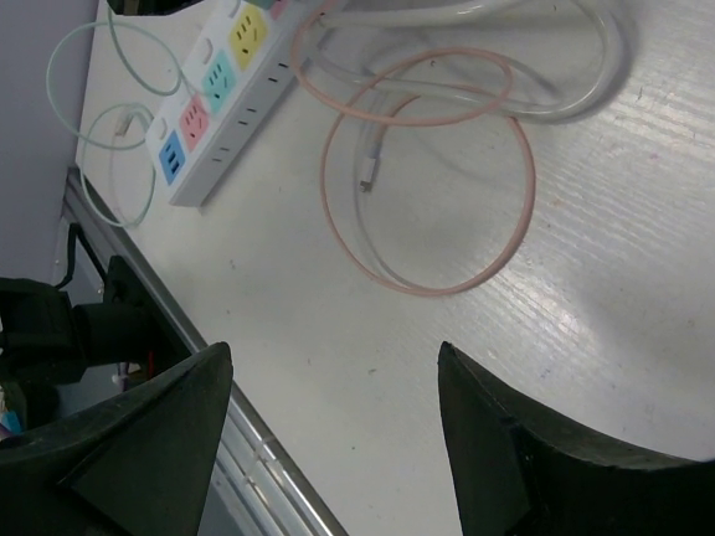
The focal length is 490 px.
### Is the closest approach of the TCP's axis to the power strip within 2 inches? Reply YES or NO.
NO

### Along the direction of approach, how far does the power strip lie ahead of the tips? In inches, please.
9.9

